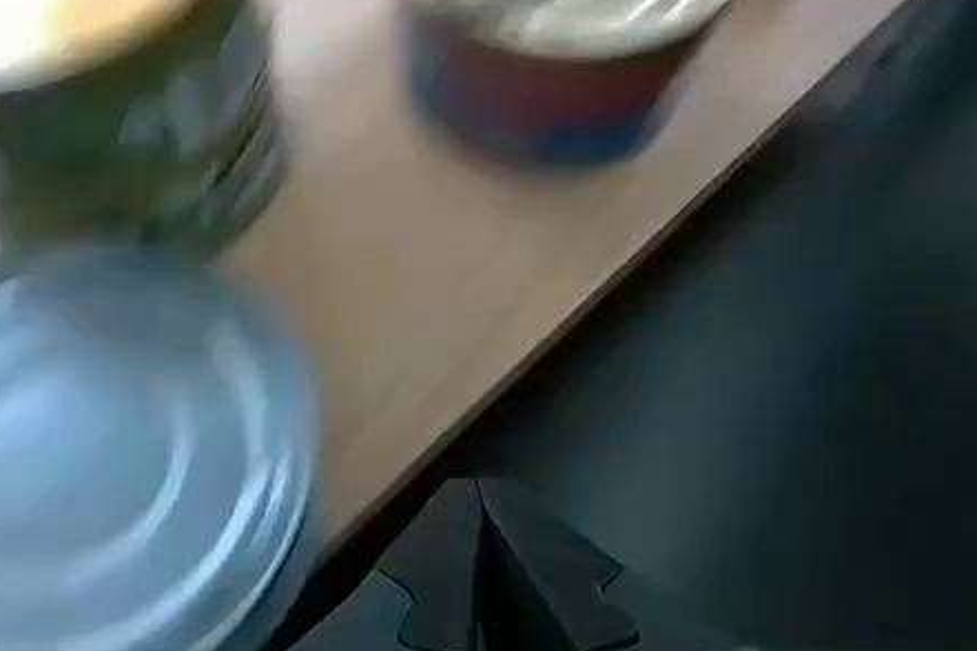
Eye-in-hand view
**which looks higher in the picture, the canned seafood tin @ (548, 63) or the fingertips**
In the picture, the canned seafood tin @ (548, 63) appears higher than the fingertips.

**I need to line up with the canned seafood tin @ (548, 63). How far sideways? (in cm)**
To line the gripper up with the canned seafood tin @ (548, 63), it needs to move 2 cm to the right.

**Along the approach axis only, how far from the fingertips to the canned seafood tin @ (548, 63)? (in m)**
The approach-axis offset between the TCP and the canned seafood tin @ (548, 63) is 0.08 m.

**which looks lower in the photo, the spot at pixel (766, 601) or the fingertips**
In the photo, the spot at pixel (766, 601) appears lower than the fingertips.

